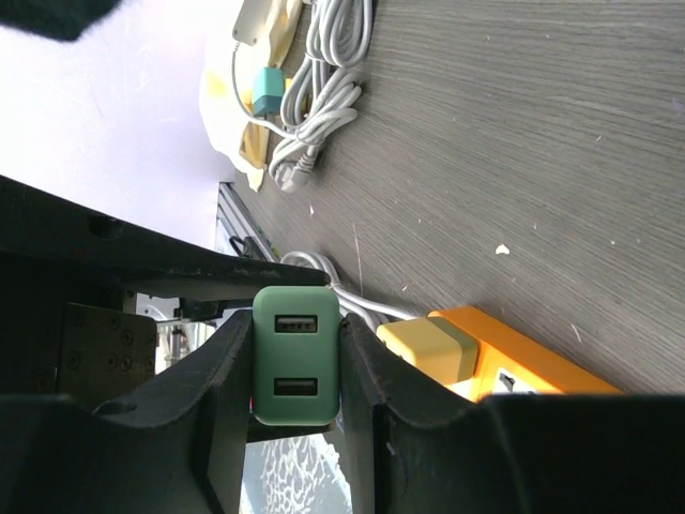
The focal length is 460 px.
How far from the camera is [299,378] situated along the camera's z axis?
131 millimetres

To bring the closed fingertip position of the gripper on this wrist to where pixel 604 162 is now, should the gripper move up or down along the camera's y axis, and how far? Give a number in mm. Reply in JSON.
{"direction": "up", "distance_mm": 66}

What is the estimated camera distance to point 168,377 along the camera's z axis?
8.7 cm

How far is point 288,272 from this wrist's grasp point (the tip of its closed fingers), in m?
0.020

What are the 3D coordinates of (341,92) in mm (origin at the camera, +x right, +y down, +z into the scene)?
(-1, -143, 407)

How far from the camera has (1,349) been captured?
123mm

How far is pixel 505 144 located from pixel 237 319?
0.721 ft

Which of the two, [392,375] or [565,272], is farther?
[565,272]

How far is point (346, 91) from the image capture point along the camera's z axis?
40.8cm

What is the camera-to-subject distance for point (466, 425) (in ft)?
0.131

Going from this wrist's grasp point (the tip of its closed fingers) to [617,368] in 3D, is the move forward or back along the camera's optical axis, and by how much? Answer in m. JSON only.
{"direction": "forward", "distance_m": 0.084}

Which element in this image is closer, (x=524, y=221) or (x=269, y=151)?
(x=524, y=221)

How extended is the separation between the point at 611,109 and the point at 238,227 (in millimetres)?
655

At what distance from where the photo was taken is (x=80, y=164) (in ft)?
2.531

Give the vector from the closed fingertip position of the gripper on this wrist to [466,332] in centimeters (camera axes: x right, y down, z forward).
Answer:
(8.7, 2.5, 12.9)

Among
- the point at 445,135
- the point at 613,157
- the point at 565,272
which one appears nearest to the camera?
the point at 613,157

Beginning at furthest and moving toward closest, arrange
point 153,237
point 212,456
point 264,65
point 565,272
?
point 264,65
point 565,272
point 153,237
point 212,456

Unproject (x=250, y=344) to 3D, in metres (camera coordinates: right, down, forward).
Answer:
(-0.025, 0.023, 0.122)

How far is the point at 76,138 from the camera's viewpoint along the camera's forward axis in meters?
0.750

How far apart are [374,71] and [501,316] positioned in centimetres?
23.9

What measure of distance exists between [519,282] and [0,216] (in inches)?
10.12

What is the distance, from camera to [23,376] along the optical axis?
12.8 cm

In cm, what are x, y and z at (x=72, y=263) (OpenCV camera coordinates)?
(-7.9, 0.2, 12.8)

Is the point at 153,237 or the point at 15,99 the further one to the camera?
the point at 15,99

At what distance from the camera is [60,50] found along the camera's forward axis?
681 millimetres

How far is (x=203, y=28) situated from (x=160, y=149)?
221mm

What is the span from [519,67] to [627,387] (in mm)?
179
